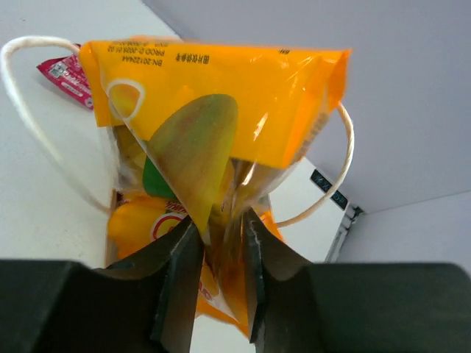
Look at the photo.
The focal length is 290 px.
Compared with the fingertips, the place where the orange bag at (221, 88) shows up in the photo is higher.
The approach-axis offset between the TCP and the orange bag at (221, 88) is 2.4 cm.
